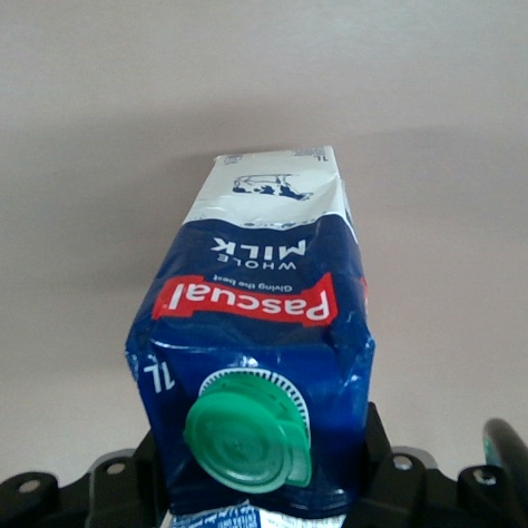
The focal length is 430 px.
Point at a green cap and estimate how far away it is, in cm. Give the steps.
Position in the image: (248, 440)
Edge pixels: (184, 433), (308, 433)
Size in pixels = 308 - 184 = 124 px
Physical size ≈ 3.2 cm
Depth = focal length * physical size / size in pixels = 430 * 3.2 / 124 = 11.1 cm
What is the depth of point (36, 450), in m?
0.56
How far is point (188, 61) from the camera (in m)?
0.37
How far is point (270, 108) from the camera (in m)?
0.39
